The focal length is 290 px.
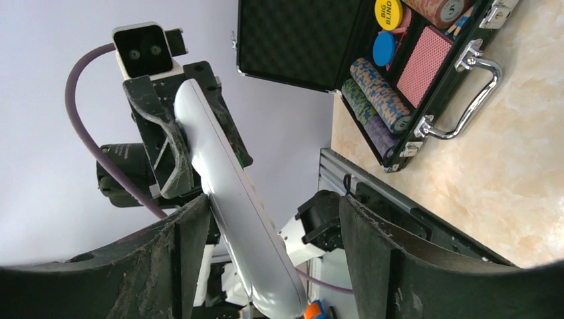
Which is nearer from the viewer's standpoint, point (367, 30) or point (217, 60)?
point (367, 30)

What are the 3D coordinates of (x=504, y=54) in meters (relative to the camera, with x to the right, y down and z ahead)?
(0.226, -0.108, 0.288)

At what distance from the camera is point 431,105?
1.125ft

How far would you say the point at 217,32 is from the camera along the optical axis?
0.624m

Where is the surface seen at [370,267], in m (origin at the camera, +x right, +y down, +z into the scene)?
(0.031, 0.037, 0.100)

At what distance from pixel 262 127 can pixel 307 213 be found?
1.037ft

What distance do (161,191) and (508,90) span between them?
33.8cm

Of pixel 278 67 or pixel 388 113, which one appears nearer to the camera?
pixel 388 113

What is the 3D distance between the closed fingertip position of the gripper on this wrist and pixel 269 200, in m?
0.637

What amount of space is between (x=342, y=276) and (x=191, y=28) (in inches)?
25.71

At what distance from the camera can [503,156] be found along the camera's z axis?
297mm

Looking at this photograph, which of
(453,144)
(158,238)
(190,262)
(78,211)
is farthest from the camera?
(78,211)

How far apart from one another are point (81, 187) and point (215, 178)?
0.669 m

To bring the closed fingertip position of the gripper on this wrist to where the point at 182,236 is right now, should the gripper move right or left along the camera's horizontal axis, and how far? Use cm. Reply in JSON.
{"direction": "left", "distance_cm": 3.2}

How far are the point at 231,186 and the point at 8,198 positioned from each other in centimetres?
75.6

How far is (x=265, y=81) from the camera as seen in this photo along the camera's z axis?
0.681 metres

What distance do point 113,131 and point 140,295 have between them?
2.179ft

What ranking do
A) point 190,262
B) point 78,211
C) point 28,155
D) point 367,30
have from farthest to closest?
point 78,211
point 28,155
point 367,30
point 190,262

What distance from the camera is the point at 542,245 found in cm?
26.7

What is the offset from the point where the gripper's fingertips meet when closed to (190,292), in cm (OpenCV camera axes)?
(-3.3, 3.2, -3.4)

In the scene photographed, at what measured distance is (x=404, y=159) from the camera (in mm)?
419

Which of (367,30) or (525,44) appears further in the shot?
(367,30)

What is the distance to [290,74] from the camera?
1.849ft

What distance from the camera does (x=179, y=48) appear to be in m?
0.267

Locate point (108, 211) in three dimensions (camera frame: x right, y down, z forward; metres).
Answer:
(-0.416, 0.120, 0.682)

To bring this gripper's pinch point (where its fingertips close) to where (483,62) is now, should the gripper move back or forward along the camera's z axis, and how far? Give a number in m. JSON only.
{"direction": "forward", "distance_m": 0.135}

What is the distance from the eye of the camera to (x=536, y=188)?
268 millimetres
